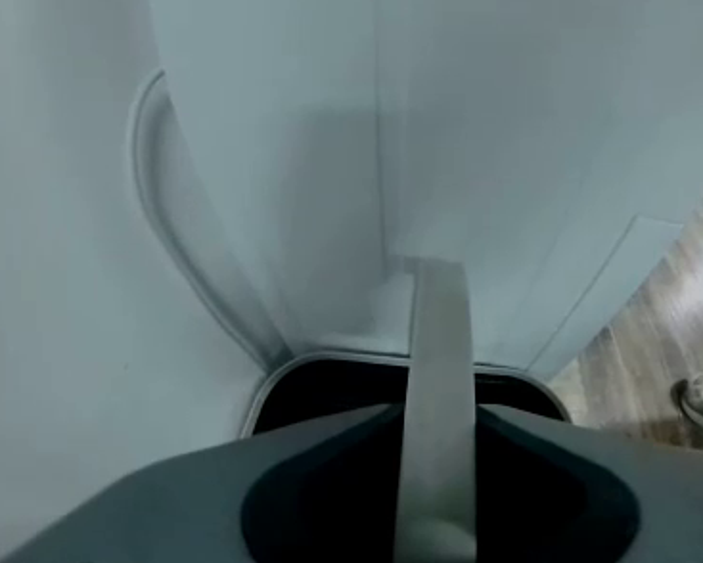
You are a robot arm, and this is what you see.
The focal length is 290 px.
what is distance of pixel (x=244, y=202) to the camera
6.2 inches.

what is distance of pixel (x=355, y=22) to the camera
3.2 inches.

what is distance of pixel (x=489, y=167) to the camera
4.2 inches.

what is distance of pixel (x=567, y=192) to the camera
3.9 inches.

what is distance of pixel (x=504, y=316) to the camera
6.8 inches.

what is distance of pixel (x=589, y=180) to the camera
3.6 inches.

